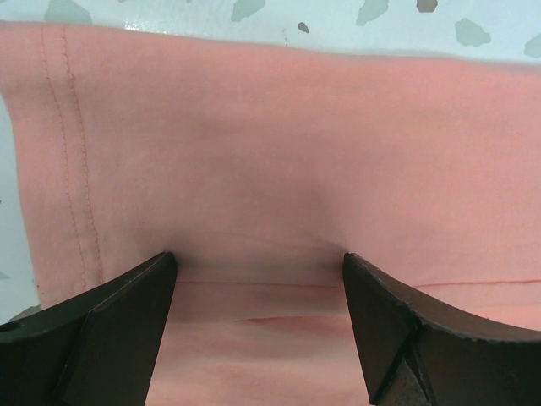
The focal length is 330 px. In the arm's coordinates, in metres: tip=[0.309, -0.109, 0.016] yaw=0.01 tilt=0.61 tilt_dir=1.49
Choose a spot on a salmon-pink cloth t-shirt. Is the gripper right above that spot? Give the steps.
Salmon-pink cloth t-shirt: pixel (254, 161)
Going straight down, the gripper lands at: (257, 257)
Gap right in the picture ~ -0.002 m
Gap up in the picture ~ 0.044 m
Picture right, in the arm's axes = (cos(yaw), sin(yaw)) = (cos(0.01), sin(0.01)) = (1.000, 0.010)
Picture up, in the arm's axes = (-sin(yaw), cos(yaw)) = (-0.010, 1.000)
Move = gap right * picture right + gap up * picture up = -0.002 * (1.000, 0.010) + 0.044 * (-0.010, 1.000) = (-0.002, 0.044) m
Target = tip + move = (0.309, -0.109) + (-0.002, 0.044) = (0.307, -0.065) m
Distance to move = sqrt((-0.002)**2 + 0.044**2) = 0.044 m
Lined up (within 0.02 m)? 0.044 >= 0.02, so no
